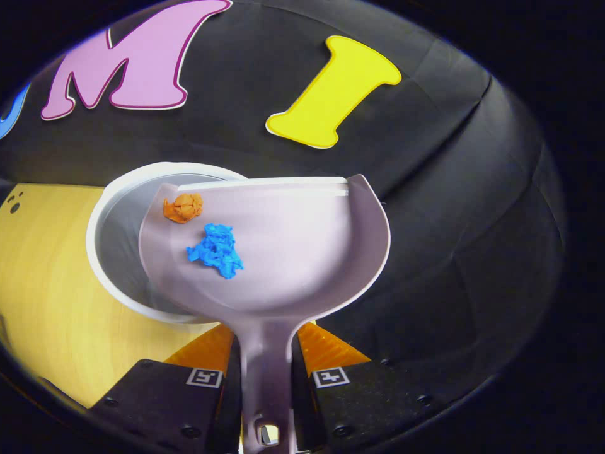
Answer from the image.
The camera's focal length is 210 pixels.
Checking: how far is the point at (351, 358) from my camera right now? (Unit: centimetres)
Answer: It's roughly 7.9 centimetres from the lens.
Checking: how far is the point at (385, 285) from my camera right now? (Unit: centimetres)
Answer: It's roughly 71.0 centimetres from the lens.
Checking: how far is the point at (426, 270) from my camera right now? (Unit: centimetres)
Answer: It's roughly 62.7 centimetres from the lens.
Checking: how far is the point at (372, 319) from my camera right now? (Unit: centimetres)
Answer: It's roughly 72.3 centimetres from the lens.
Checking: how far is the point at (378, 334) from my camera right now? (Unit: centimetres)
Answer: It's roughly 69.4 centimetres from the lens.
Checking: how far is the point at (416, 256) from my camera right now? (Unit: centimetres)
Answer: It's roughly 65.4 centimetres from the lens.
